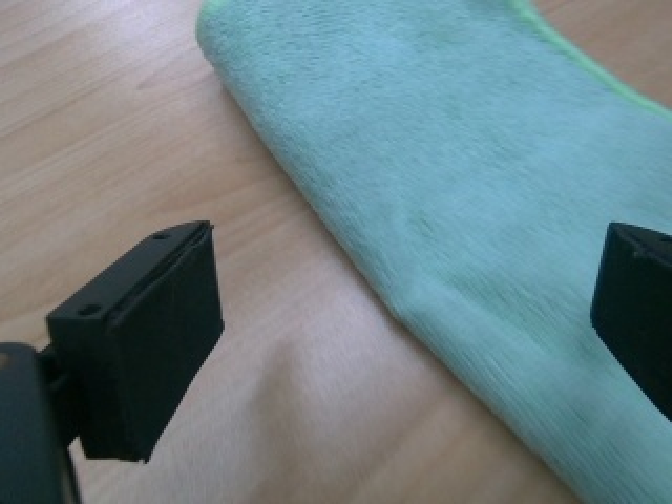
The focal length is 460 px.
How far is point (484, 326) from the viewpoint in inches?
4.94

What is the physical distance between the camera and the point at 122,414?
6.9 centimetres

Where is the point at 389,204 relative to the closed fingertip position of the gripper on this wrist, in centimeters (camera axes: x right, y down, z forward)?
(0.2, -1.0, 3.6)

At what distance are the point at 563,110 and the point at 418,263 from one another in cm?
8.2

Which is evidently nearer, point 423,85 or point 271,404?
point 271,404

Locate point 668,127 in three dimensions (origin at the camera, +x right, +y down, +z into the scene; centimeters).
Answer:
(11.8, -4.4, 15.0)

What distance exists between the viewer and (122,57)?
19.2cm

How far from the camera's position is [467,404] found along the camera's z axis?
4.82 inches

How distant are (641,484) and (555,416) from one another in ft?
0.075

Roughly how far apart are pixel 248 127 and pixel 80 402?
0.405 ft

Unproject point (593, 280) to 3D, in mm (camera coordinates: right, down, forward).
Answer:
(73, 8, 123)

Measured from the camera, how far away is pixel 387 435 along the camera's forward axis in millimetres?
121

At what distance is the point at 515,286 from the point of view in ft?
0.422

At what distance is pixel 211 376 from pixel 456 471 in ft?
0.235

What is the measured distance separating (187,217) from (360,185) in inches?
2.30

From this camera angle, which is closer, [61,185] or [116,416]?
[116,416]

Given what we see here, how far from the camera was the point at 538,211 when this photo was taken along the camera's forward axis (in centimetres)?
14.0

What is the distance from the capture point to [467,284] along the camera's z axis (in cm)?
13.0

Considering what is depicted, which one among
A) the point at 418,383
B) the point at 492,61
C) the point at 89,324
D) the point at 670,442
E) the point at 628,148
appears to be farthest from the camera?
the point at 492,61

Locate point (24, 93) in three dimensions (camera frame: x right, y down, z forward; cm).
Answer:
(-12.0, -6.1, 18.7)

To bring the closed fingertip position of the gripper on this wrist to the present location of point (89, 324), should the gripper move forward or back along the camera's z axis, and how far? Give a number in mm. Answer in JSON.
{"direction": "back", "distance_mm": 42}

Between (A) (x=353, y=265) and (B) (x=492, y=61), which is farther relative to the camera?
(B) (x=492, y=61)

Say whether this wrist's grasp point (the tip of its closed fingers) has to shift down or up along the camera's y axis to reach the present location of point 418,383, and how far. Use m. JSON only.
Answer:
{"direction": "down", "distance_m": 0.041}

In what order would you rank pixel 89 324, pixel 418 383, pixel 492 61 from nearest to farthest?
pixel 89 324 → pixel 418 383 → pixel 492 61

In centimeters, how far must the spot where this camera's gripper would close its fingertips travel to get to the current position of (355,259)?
3.5

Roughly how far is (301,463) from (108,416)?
0.213 feet

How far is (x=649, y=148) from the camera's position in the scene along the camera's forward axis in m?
0.146
